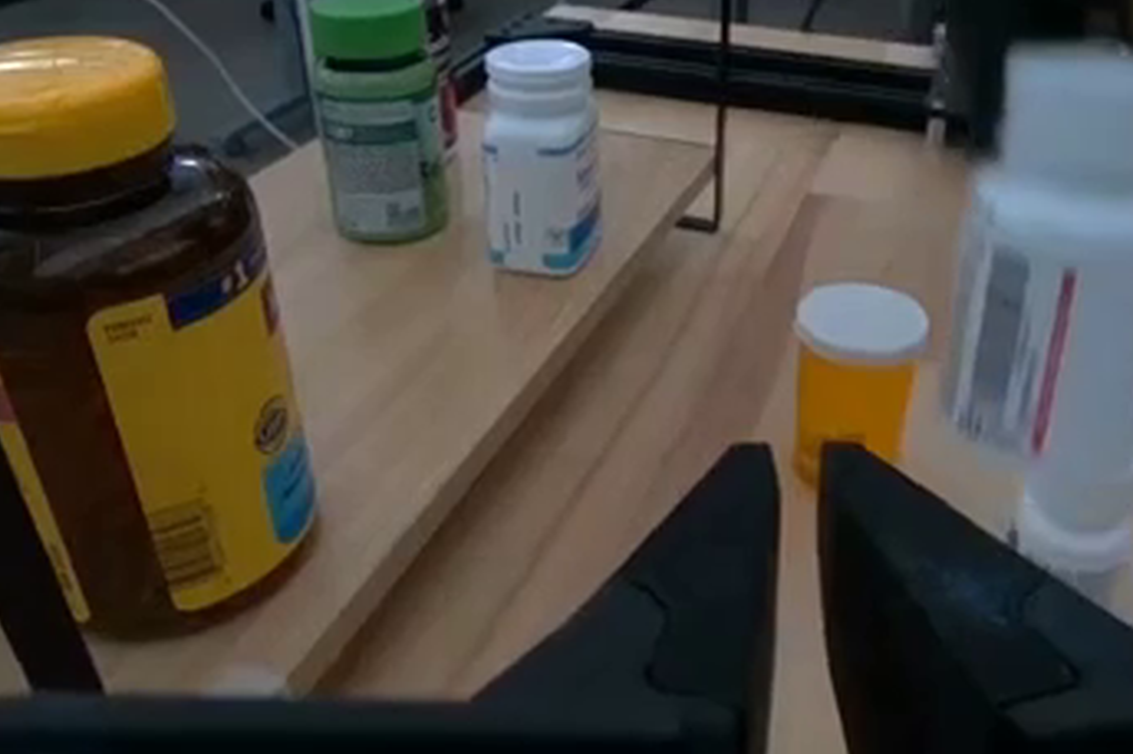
[request] If a lamp at the camera lit two equally pale objects, which would get less light, the small white bottle located at (545, 113) or the yellow lid located at (37, 107)?
[reply] the small white bottle
[request] When the small white bottle located at (545, 113) is pulled away from the yellow lid located at (37, 107), which side of the small white bottle located at (545, 113) goes first, right or left?
[reply] right
[request] From the viewpoint of someone facing the lens, which side is the yellow lid located at (37, 107) on when compared to the small white bottle located at (545, 113), right or left?
[reply] right
